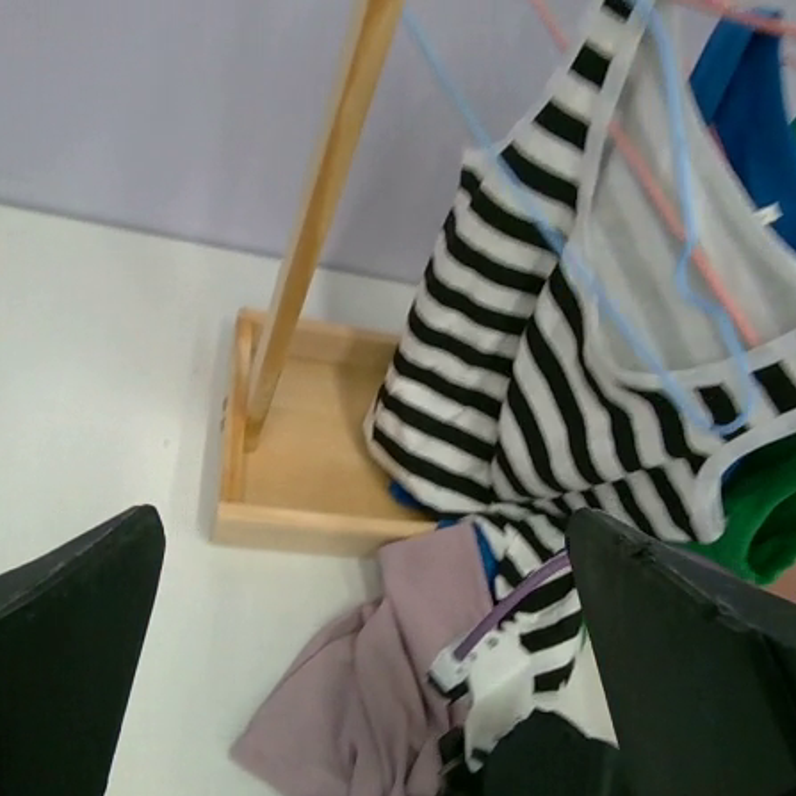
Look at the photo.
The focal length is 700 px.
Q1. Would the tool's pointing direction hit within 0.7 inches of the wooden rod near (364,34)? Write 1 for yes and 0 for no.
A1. 1

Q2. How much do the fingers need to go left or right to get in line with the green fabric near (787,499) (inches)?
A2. 11.1 inches right.

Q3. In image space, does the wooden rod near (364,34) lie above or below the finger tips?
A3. Above.

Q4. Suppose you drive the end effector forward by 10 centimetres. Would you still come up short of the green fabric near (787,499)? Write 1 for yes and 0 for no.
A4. 1

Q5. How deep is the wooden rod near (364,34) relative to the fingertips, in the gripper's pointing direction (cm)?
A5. 27.2 centimetres.

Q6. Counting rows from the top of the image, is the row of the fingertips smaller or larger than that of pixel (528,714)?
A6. Smaller.

